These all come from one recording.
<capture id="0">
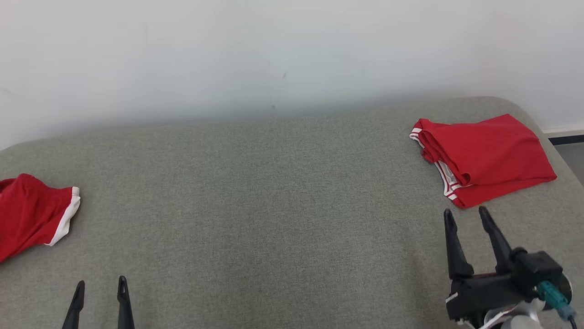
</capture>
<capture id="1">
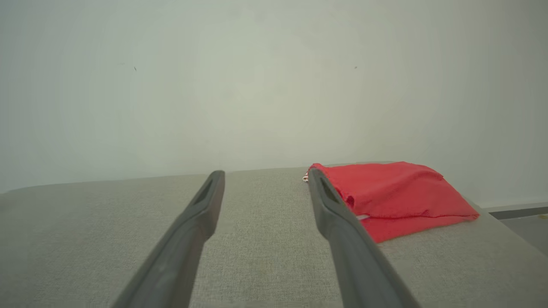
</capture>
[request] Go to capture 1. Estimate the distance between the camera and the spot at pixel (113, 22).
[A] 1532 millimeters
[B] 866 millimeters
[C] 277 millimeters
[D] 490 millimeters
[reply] [D] 490 millimeters
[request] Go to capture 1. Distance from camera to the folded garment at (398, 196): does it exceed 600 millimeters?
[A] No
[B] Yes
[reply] [A] No
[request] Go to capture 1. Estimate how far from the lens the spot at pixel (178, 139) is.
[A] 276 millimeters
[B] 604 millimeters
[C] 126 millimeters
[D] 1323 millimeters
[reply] [B] 604 millimeters
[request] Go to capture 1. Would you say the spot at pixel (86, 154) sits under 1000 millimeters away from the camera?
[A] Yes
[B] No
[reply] [A] Yes
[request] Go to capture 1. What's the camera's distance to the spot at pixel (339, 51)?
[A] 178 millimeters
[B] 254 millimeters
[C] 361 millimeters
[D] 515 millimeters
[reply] [D] 515 millimeters
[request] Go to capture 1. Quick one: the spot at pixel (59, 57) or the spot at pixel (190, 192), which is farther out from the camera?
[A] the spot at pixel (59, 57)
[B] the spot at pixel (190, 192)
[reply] [A] the spot at pixel (59, 57)
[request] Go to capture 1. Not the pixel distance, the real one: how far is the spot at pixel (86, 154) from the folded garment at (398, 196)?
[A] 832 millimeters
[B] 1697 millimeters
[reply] [A] 832 millimeters
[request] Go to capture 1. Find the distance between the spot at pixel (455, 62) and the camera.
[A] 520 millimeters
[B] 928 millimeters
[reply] [A] 520 millimeters
